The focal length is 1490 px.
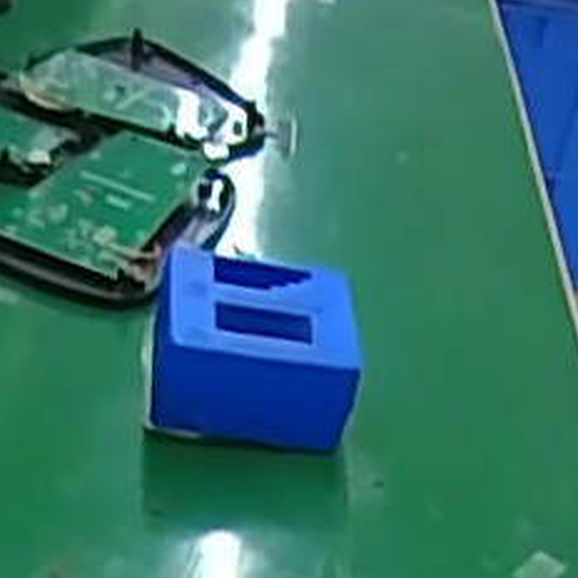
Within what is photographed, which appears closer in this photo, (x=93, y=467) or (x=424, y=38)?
(x=93, y=467)

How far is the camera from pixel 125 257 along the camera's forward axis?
1.536 feet

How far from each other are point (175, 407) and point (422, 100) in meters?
0.250

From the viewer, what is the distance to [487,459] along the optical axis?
413mm

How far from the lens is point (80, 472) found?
1.270 feet

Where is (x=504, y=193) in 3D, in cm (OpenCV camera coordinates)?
(8.0, -3.5, 56.0)

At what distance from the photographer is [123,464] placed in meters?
0.389

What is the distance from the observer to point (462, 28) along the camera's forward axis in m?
0.678

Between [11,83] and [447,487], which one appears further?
[11,83]

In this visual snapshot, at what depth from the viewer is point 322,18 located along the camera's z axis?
2.130 feet

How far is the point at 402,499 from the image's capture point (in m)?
0.394

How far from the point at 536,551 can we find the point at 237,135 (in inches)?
9.14

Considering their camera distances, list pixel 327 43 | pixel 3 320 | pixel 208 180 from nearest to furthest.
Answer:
pixel 3 320 → pixel 208 180 → pixel 327 43

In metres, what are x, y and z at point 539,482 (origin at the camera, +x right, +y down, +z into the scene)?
(0.067, 0.052, 0.400)

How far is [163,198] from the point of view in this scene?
49.8 cm

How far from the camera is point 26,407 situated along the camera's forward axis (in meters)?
0.407

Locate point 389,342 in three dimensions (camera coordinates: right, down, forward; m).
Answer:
(0.030, 0.016, 0.444)

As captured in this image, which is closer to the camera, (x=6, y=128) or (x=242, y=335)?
(x=242, y=335)

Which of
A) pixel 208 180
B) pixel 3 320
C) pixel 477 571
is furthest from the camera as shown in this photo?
pixel 208 180

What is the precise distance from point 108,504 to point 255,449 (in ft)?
0.152

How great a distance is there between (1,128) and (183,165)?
0.231 ft

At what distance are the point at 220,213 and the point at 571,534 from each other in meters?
0.189

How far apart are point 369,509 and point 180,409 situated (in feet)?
0.186
